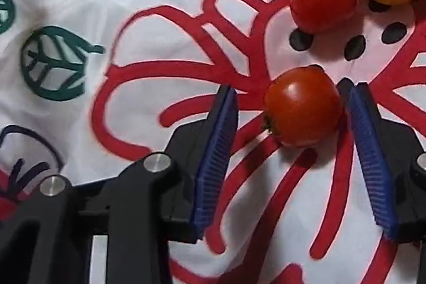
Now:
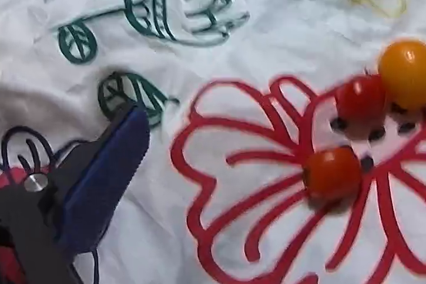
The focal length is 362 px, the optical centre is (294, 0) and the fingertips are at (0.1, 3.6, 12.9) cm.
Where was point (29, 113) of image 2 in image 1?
out of view
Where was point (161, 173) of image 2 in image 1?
[85, 150]
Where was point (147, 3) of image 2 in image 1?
out of view
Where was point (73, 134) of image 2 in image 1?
[2, 122]
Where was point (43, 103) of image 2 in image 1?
out of view
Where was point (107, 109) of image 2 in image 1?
[31, 80]
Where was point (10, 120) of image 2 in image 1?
out of view
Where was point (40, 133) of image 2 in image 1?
out of view
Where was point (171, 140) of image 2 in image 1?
[90, 106]
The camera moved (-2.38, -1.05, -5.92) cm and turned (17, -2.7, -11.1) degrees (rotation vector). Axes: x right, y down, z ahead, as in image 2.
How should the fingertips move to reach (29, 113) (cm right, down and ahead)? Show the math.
Same point in image 1: out of view, so can't triangulate
Estimated depth ~ 18.0 cm
Right of the camera ~ -17.3 cm
Down from the camera ~ 7.3 cm
From the fingertips = (right, down, depth) - fingertips = (-17.3, 7.3, 18.0) - (0.1, 3.6, 12.9) = (-17.4, 3.7, 5.1) cm
Between the fingers? no
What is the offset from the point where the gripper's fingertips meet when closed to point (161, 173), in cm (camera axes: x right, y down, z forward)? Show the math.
Same point in image 1: (85, 150)
Lens distortion: too large to triangulate
Estimated depth ~ 16.7 cm
Right of the camera ~ -7.1 cm
Down from the camera ~ 9.2 cm
From the fingertips = (right, down, depth) - fingertips = (-7.1, 9.2, 16.7) - (0.1, 3.6, 12.9) = (-7.2, 5.6, 3.8) cm
Between the fingers? no
